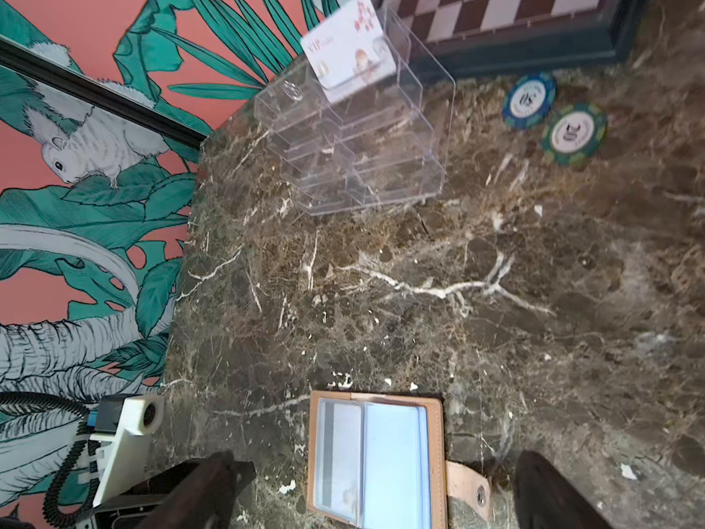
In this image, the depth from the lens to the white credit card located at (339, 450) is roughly 13 inches.
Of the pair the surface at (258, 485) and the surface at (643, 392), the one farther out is the surface at (258, 485).
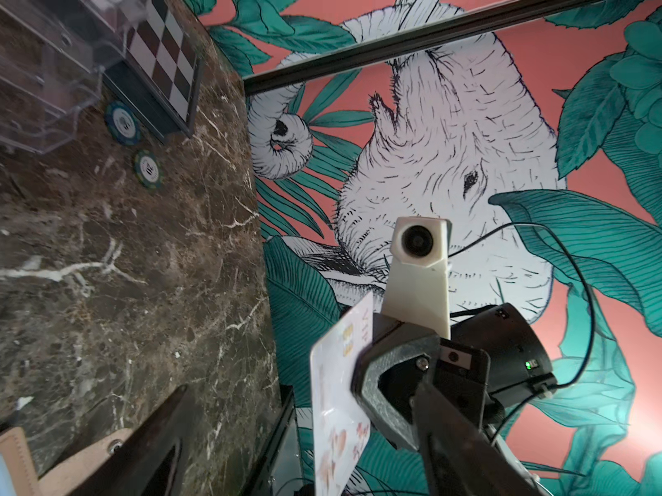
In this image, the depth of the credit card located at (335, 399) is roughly 5 inches.
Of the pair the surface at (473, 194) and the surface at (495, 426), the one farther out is the surface at (473, 194).
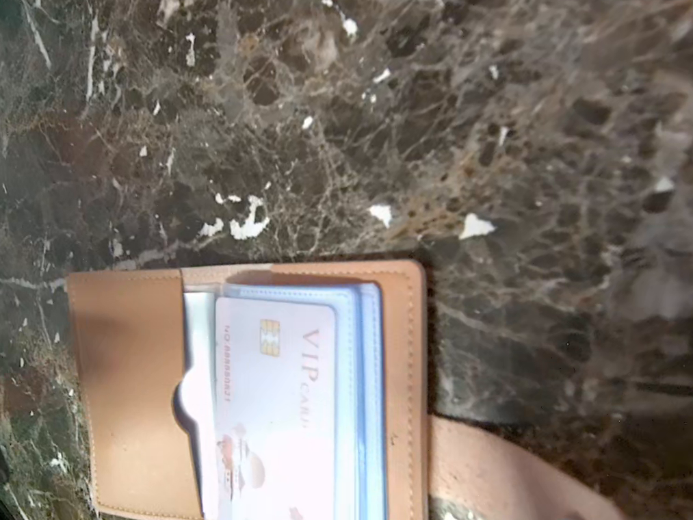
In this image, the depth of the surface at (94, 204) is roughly 9 inches.
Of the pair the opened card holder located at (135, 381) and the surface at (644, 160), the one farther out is the opened card holder located at (135, 381).
